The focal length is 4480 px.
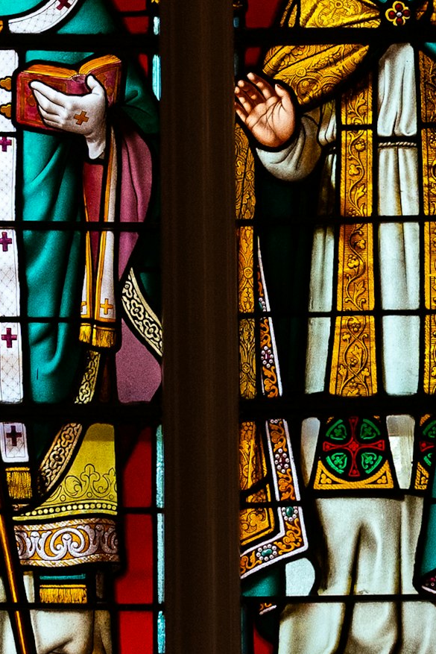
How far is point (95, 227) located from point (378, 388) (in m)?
0.72

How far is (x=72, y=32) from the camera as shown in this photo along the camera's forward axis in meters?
10.0

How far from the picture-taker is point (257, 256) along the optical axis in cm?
977

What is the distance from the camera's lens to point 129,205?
9.84 m

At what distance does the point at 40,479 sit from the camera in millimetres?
9499

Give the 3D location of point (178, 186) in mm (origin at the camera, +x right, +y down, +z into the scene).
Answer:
(-83, -295, 9425)

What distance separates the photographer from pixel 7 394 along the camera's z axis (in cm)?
960

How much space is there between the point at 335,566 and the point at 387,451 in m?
0.30

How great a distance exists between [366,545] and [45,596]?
2.26 feet

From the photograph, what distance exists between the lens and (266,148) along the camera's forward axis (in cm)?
991

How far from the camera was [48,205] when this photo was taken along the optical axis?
9.82 meters

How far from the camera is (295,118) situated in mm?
9939

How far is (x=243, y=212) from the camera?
32.2ft

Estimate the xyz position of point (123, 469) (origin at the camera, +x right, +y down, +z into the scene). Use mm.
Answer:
(-201, 302, 9530)

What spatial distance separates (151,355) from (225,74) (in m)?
0.63

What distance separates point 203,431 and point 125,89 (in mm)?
1121

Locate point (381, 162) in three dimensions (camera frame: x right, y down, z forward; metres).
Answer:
(0.36, -0.36, 9.88)

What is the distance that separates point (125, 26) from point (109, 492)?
3.87 ft
